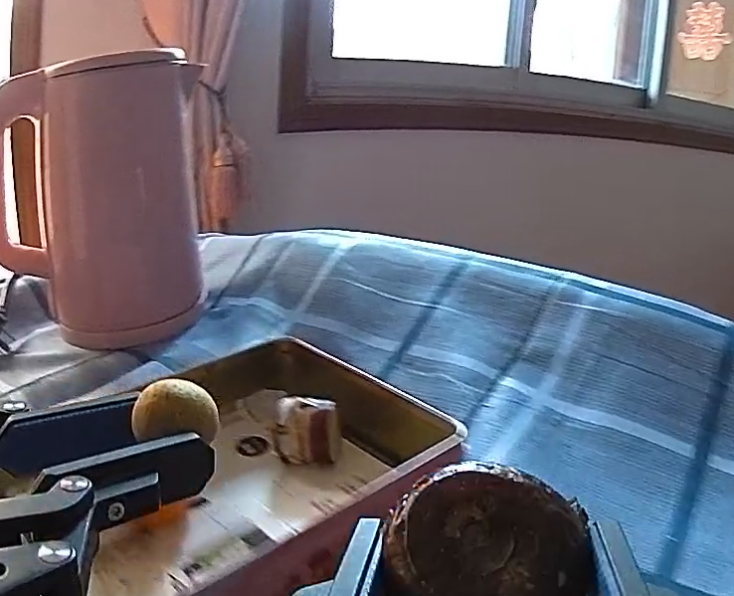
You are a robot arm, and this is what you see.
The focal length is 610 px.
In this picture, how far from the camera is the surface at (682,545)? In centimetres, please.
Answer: 24.7 cm
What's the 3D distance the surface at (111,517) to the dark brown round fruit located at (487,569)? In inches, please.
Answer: 3.7 in
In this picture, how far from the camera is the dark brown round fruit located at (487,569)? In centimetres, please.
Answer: 9.5 cm
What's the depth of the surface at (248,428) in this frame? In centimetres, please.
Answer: 35.1 cm
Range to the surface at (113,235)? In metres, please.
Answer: 0.454 m
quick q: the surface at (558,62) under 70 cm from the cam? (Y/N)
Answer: N
